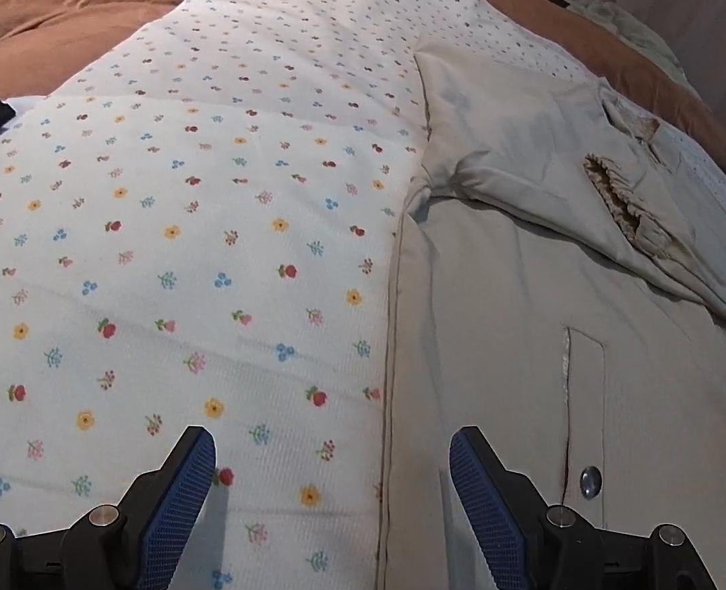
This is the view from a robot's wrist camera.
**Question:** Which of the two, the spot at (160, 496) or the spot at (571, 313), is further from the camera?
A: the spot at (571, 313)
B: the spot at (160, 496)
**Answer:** A

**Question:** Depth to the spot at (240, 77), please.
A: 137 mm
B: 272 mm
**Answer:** B

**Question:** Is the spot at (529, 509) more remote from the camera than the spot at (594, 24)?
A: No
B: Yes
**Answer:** A

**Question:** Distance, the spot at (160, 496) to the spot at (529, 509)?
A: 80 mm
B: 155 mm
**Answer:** A

